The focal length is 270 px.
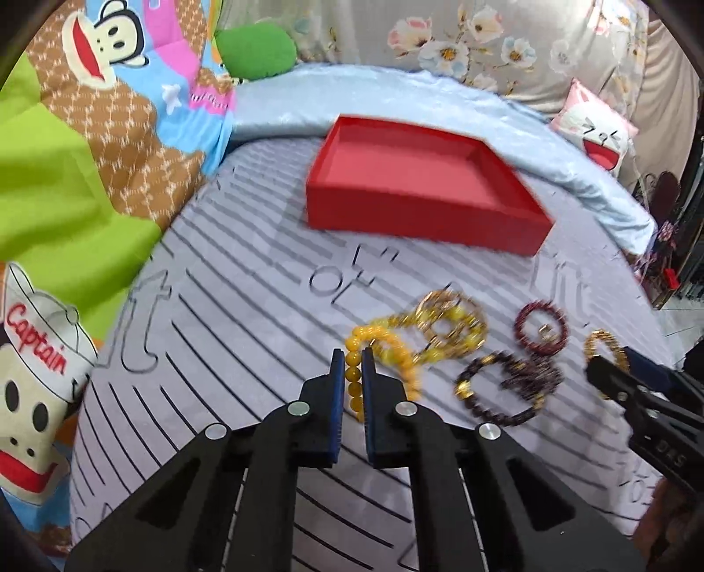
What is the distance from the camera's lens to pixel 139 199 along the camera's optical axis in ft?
0.775

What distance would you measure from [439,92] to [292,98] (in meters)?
0.567

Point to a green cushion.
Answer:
[255, 49]

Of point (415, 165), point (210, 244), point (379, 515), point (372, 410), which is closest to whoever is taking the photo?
point (372, 410)

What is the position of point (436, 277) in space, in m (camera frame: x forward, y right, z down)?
(0.219, 0.071, -0.007)

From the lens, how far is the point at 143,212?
9.10 inches

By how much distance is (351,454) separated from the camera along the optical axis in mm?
132

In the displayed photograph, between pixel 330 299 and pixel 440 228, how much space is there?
117mm

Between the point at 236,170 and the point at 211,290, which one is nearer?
the point at 211,290

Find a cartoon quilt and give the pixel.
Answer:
(88,154)

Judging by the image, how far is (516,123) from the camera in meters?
0.621

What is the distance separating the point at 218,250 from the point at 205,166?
7.72 inches

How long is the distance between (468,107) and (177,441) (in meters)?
0.904

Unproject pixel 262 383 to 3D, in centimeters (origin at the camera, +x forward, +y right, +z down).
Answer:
(15.4, -5.5, 6.1)

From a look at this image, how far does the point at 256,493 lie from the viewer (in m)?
0.041

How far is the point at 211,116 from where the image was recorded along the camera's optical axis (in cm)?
36.3

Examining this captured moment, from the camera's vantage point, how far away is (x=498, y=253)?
0.808ft

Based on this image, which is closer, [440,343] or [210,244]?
[440,343]

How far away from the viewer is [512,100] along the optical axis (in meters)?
0.845

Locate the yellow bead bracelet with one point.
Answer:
(352,383)

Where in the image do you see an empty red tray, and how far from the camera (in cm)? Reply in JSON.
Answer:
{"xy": [423, 216], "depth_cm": 22.1}
